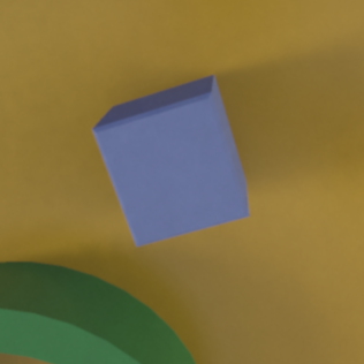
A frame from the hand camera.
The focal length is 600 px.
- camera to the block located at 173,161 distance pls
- 11.9 cm
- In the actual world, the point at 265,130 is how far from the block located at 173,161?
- 3.1 cm
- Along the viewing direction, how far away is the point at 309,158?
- 14.3 cm
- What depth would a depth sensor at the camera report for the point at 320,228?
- 14.8 cm
